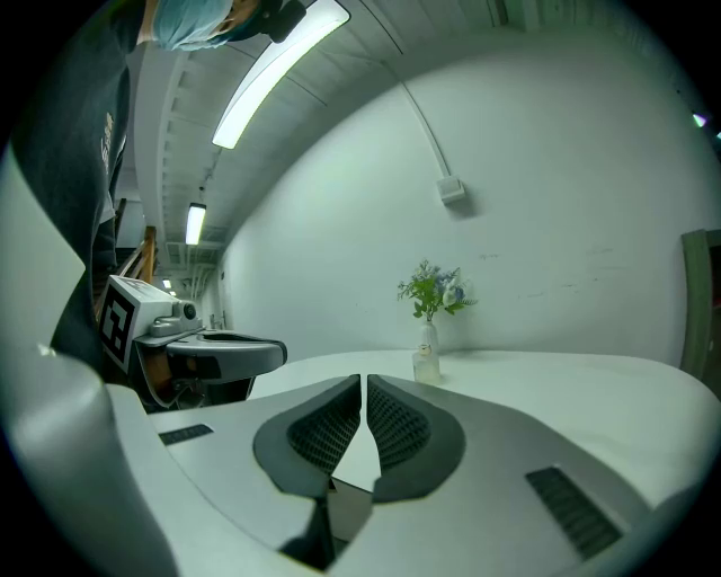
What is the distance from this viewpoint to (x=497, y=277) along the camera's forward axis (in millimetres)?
512

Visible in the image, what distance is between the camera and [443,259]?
0.628m

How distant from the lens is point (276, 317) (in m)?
1.436

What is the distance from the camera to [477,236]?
0.548 meters

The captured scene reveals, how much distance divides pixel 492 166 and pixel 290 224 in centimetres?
136.9

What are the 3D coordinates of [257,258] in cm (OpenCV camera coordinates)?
(-116.8, -32.3, 171.5)

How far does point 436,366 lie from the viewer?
0.409m

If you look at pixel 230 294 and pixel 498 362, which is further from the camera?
pixel 230 294

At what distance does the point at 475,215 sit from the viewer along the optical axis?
54.5 cm

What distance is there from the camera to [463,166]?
0.550 metres

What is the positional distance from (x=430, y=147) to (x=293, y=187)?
3.759ft

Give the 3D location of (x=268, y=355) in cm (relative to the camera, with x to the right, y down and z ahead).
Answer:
(-8.2, 6.0, 13.2)

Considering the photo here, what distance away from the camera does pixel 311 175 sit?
1.137 metres

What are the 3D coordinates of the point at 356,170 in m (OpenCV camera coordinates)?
(-0.032, -0.682, 0.879)

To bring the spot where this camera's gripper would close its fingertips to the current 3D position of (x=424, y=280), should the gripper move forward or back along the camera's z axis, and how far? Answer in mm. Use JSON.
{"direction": "forward", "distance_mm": 418}

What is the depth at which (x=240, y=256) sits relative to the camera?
83.48 inches

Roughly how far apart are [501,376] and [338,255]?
2.962ft

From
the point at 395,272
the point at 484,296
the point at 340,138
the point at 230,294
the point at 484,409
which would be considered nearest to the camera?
the point at 484,409

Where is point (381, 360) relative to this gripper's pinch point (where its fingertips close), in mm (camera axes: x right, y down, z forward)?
(88, 250, 568)

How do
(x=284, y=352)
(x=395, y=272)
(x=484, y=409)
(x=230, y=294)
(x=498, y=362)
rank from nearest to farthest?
1. (x=484, y=409)
2. (x=284, y=352)
3. (x=498, y=362)
4. (x=395, y=272)
5. (x=230, y=294)

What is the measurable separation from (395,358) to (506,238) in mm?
621

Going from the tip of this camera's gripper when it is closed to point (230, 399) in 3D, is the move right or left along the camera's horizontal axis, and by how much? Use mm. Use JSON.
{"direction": "left", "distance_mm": 141}

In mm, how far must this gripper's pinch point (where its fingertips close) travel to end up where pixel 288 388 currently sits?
563

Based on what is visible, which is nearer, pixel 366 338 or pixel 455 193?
pixel 455 193

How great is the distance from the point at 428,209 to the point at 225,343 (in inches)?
30.16

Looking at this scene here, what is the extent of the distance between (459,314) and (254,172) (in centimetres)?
265.9
